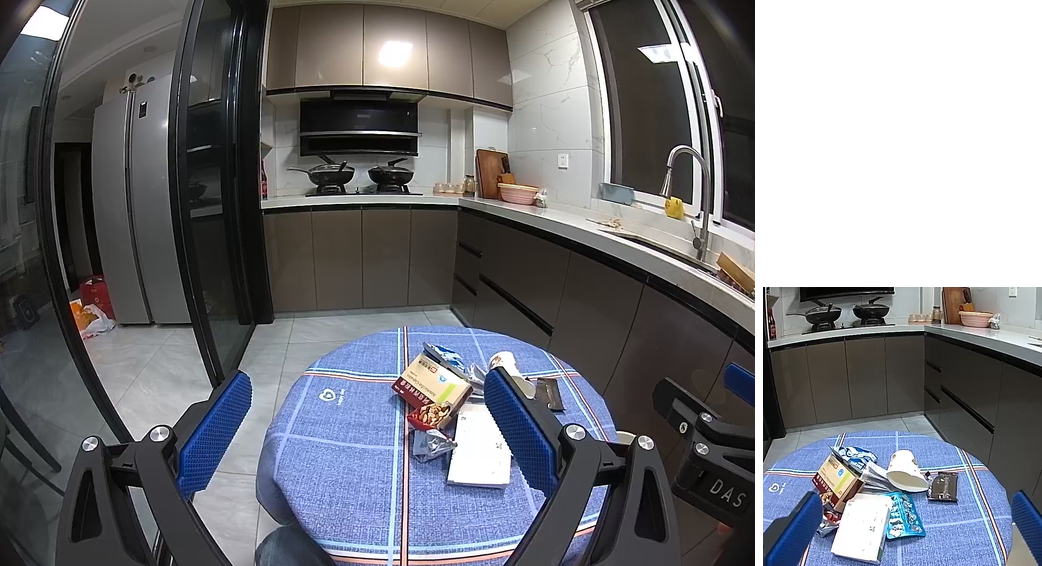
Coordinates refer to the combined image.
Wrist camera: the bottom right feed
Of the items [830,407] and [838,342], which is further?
[830,407]

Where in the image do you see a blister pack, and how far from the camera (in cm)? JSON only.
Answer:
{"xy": [904, 515], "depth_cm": 37.8}

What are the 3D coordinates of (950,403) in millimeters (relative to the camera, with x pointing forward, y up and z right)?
(1449, 144, 302)

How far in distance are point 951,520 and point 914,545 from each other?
81mm

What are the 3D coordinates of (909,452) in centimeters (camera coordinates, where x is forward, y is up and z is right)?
(47.8, -5.3, 1.3)

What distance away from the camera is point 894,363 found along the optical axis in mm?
1791

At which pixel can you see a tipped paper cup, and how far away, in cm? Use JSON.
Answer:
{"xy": [904, 472], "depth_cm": 42.4}

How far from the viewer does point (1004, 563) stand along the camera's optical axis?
281 millimetres

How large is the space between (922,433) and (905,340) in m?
0.72

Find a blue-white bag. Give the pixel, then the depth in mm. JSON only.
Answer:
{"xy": [852, 456], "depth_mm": 478}

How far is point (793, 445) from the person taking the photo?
167.3cm

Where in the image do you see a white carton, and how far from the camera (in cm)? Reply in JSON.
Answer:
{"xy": [862, 528], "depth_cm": 33.5}

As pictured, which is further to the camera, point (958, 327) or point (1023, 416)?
point (958, 327)

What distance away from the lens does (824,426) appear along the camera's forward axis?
6.237ft

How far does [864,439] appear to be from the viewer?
63.6 centimetres

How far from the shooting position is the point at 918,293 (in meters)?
2.03

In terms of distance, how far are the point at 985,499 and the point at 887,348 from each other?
1.53 metres

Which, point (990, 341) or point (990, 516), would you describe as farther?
point (990, 341)

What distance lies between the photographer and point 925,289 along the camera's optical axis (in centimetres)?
196.9

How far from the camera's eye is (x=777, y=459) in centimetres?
151.4

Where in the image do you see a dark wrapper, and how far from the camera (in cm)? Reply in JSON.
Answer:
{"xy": [944, 486], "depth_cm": 44.7}

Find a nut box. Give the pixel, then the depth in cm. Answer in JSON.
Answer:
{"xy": [838, 479], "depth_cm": 41.1}

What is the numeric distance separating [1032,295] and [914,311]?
3.976ft
